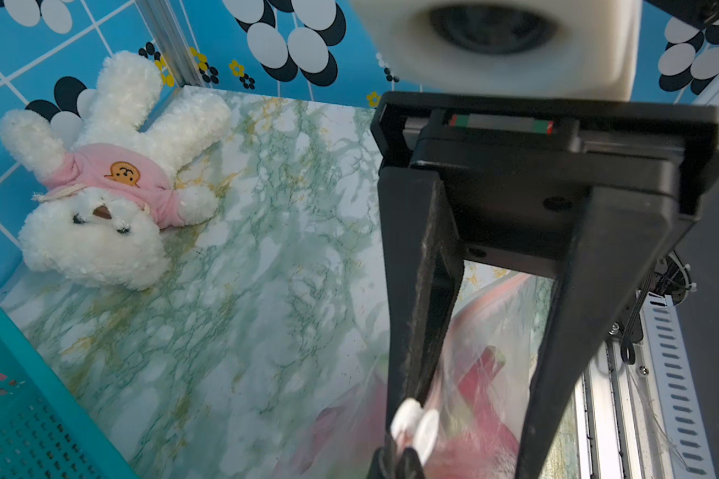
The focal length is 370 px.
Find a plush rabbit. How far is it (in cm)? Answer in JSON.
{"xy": [90, 235], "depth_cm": 41.2}
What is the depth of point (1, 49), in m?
0.46
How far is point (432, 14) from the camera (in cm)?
6.1
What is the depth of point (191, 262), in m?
0.49
